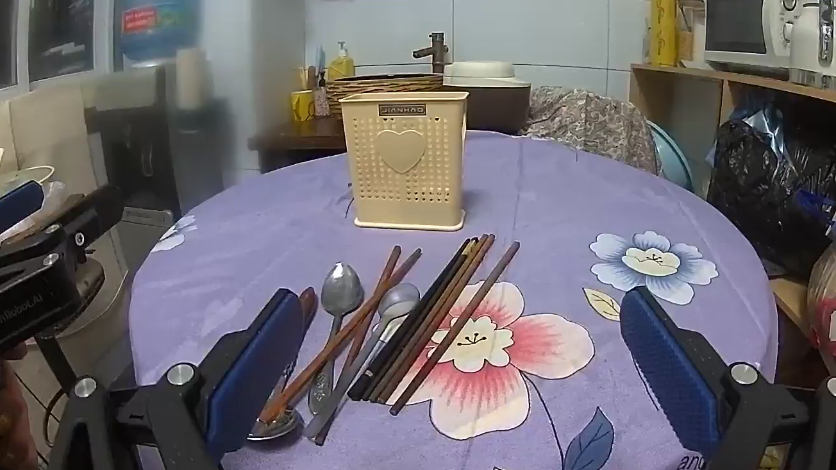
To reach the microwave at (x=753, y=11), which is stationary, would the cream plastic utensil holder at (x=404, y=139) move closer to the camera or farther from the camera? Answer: farther
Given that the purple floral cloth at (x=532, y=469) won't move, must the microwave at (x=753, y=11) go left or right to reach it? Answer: left
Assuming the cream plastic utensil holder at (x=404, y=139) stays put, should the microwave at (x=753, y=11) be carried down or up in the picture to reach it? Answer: down
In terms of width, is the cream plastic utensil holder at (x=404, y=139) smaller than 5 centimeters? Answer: no
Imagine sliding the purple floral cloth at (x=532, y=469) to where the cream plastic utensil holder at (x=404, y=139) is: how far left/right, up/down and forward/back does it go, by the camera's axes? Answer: 9.9 centimeters to the left, 19.7 centimeters up and 26.0 centimeters forward
